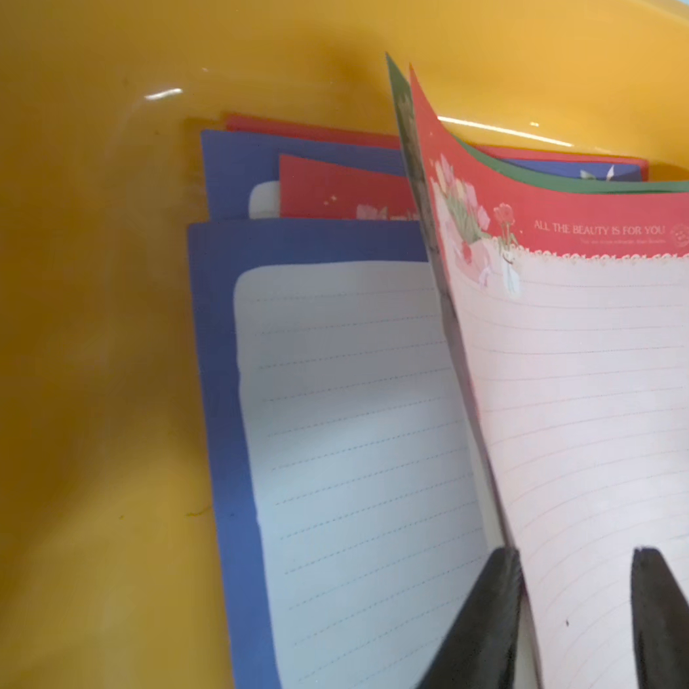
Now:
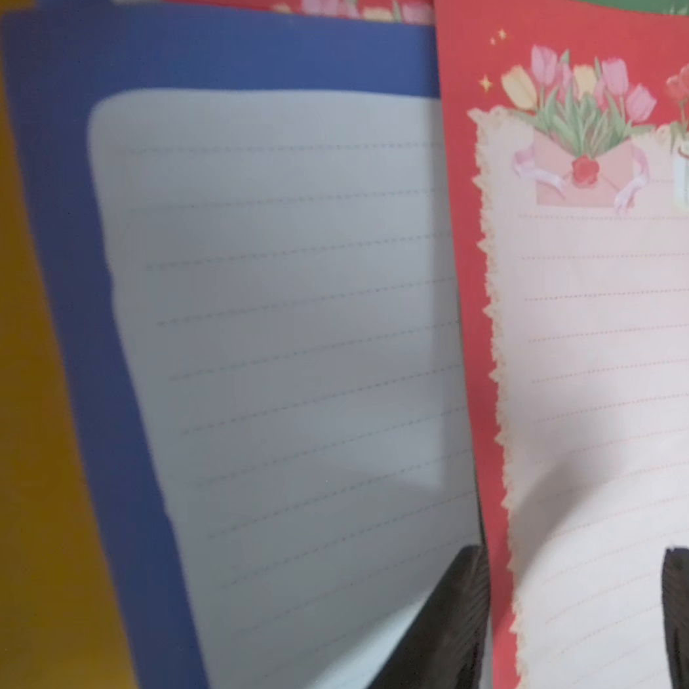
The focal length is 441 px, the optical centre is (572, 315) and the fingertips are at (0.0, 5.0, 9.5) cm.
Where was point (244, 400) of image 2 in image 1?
[308, 449]
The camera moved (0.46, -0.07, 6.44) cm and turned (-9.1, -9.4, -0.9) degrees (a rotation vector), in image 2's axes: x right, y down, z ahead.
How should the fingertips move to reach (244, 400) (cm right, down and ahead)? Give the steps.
Same point in image 1: (308, 449)
Lens distortion: small
With the camera's turn undone = (308, 449) rotated by (9.1, 9.4, 0.9) degrees = (404, 365)
Shift in x = 404 - 244 = 160 px
Pixels from centre = 404 - 572 = -168 px
Depth = (focal length · move right - pixels from centre · move ahead) / shift = (441 · 0.46 - (-168) · 6.44) / 160 = (202.86 - (-1081.92)) / 160 = 1284.78 / 160 = 8.0 cm
Right of the camera ≈ -6.0 cm
Down from the camera ≈ 1.4 cm
From the fingertips = (right, down, depth) - fingertips = (-6.0, 1.4, 8.0) - (0.0, 5.0, 9.5) = (-6.0, -3.6, -1.5) cm
Between the fingers? no
